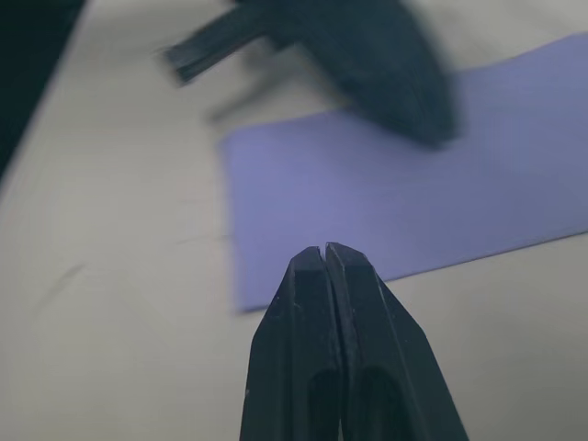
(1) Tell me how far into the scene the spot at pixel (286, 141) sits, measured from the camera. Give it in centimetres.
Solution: It's roughly 15.1 centimetres from the lens.
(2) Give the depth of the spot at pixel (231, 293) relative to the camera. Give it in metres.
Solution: Depth: 0.120 metres.
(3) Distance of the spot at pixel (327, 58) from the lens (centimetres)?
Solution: I'd say 13.2 centimetres.
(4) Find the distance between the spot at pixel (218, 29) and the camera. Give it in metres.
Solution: It's about 0.133 metres away.
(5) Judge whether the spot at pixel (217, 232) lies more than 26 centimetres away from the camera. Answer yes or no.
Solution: No.
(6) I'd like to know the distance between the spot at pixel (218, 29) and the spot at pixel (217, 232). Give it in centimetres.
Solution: About 7.6 centimetres.
